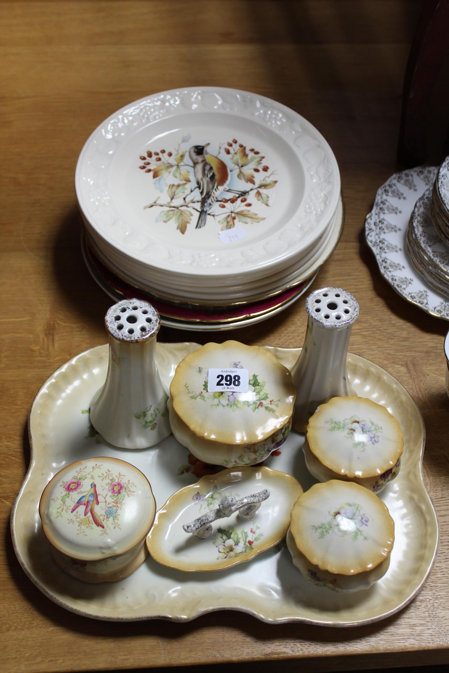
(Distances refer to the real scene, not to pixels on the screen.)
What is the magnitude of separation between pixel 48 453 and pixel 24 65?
31.4 inches

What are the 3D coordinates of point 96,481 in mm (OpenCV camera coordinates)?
(-112, 126, 525)

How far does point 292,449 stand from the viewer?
0.64m

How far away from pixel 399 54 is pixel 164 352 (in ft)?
2.64

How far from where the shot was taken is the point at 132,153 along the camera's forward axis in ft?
2.76

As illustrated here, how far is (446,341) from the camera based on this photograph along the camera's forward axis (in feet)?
2.23

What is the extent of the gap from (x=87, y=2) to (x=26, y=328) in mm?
791

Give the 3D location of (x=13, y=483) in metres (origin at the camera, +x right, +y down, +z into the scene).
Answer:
(-0.22, 0.15, 0.63)

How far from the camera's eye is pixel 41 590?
0.53m

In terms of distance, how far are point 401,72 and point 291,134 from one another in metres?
0.41

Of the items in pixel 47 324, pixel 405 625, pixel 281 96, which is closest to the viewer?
pixel 405 625

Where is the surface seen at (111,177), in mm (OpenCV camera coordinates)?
(-148, -208, 791)

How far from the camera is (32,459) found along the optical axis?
614mm

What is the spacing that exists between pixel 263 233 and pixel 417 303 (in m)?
0.22

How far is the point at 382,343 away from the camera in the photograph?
2.52ft

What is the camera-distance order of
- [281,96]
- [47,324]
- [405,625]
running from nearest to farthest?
[405,625], [47,324], [281,96]

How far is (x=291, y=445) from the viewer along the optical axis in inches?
25.4

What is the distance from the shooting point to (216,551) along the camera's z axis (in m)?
0.56

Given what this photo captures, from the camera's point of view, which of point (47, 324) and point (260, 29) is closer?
point (47, 324)

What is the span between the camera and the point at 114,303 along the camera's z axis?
80 centimetres

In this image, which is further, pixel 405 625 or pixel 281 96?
pixel 281 96

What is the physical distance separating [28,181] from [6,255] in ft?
0.51
